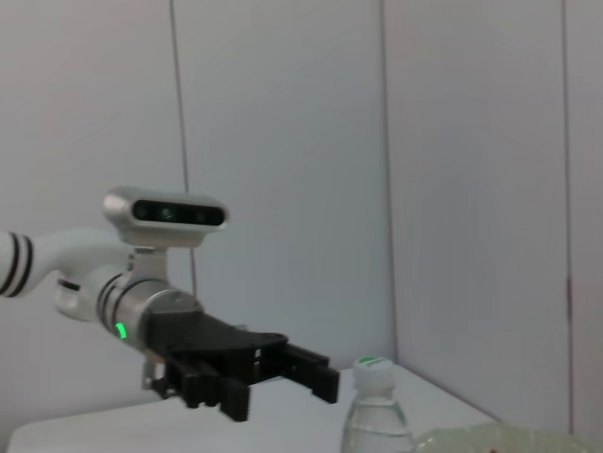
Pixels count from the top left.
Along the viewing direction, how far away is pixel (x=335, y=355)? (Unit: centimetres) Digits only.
97.7
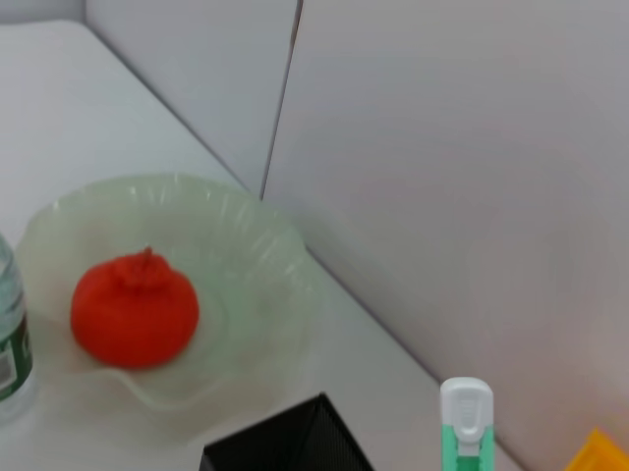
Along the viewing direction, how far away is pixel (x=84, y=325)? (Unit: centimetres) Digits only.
40.3
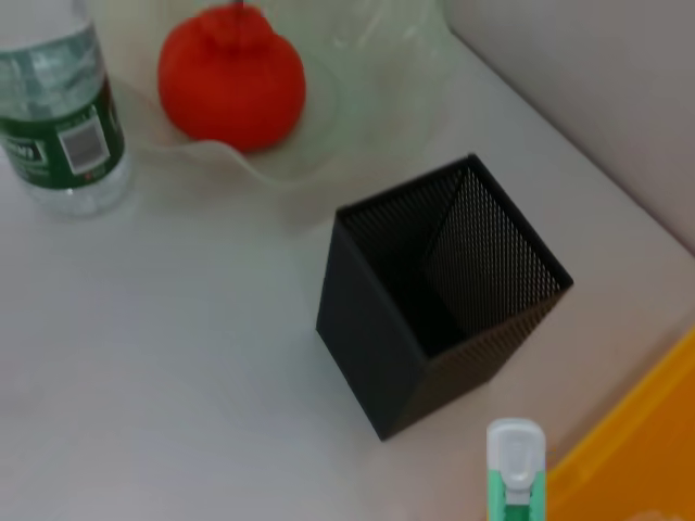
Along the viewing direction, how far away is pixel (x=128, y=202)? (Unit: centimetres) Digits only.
37.9
